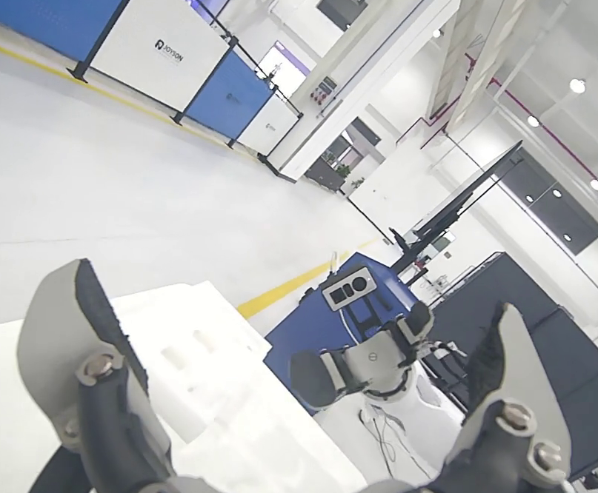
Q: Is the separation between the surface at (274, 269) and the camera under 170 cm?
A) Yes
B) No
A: B
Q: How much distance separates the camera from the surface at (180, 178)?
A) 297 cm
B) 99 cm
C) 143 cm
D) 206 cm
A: A
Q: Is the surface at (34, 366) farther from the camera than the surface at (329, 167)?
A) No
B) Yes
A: A
